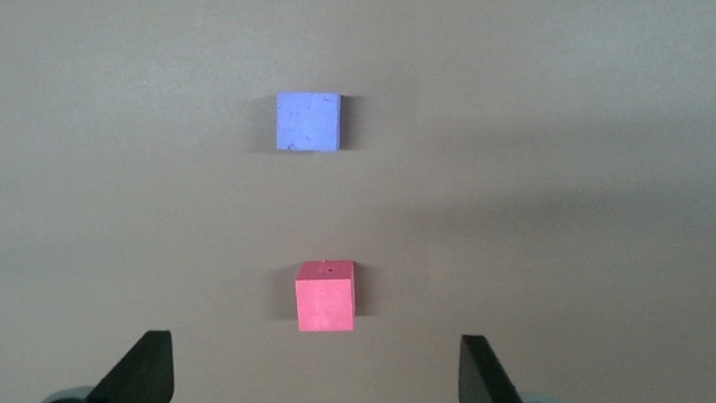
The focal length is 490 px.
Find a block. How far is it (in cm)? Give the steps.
Pixel: (325, 282)
Opposite edges: (325, 261), (325, 330)
Size in pixels = 330 - 261 = 69 px
Physical size ≈ 7.7 cm
Distance = focal length · physical size / size in pixels = 490 · 7.7 / 69 = 54.7 cm
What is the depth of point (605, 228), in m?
0.556
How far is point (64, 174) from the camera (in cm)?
57.4
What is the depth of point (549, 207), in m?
0.555
